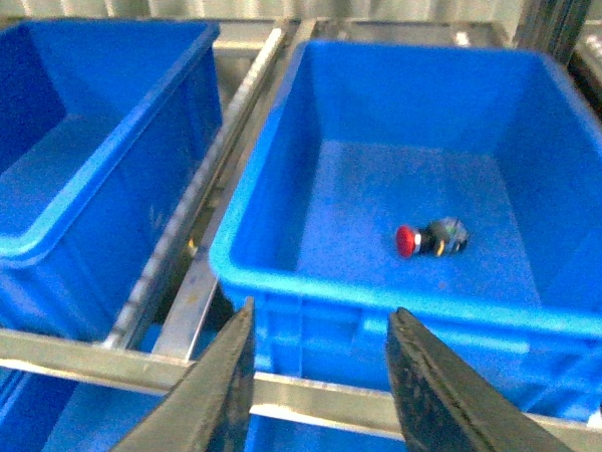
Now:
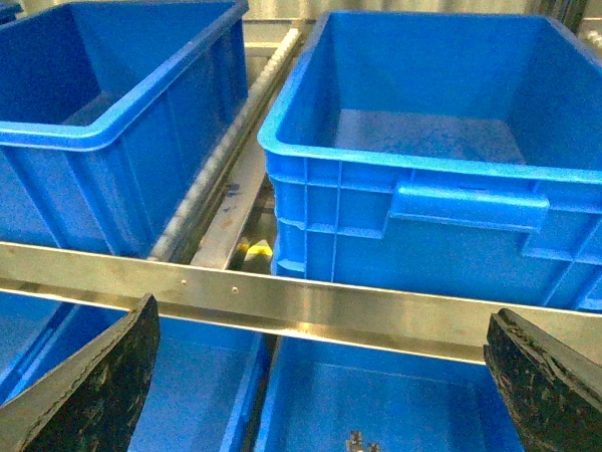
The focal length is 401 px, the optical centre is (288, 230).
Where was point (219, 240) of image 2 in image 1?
[184, 318]
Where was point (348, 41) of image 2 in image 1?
[328, 72]
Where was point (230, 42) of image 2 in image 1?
[199, 72]
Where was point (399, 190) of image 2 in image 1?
[365, 325]
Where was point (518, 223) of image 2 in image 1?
[494, 362]
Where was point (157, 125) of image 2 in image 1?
[110, 202]
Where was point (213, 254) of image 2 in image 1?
[177, 335]
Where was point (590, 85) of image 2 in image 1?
[582, 153]
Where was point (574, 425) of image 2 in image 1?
on the gripper
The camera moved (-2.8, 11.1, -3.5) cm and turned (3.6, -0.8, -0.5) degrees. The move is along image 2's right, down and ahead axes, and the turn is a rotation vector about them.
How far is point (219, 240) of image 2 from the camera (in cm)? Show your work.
Match in image 1: (184, 318)
Lens distortion: small
Without the rotation = (184, 318) rotated by (-3.6, 0.8, 0.5) degrees = (187, 344)
Parallax in y = 344 - 240 = 104 px
Pixels from centre = 344 - 230 = 114 px
Depth = (focal length * move down - pixels from centre * move ahead) / parallax = (401 * 11.1 - 114 * (-3.5)) / 104 = (4451.1 - (-399)) / 104 = 4850.1 / 104 = 46.6 cm
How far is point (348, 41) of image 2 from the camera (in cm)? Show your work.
Match in image 1: (328, 72)
Lens distortion: small
Without the rotation = (328, 72) rotated by (-3.6, 0.8, 0.5) degrees = (334, 101)
Parallax in y = 101 - 41 = 60 px
Pixels from centre = 101 - 230 = -129 px
Depth = (focal length * move down - pixels from centre * move ahead) / parallax = (401 * 11.1 - (-129) * (-3.5)) / 60 = (4451.1 - 451.5) / 60 = 3999.6 / 60 = 66.7 cm
